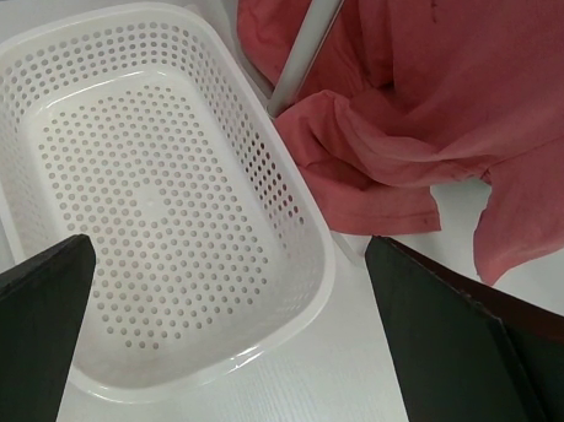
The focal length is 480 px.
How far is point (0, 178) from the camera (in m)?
0.394
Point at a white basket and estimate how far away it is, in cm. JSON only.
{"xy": [125, 131], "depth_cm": 51.7}
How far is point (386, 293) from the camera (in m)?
0.134
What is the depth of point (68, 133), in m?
0.506
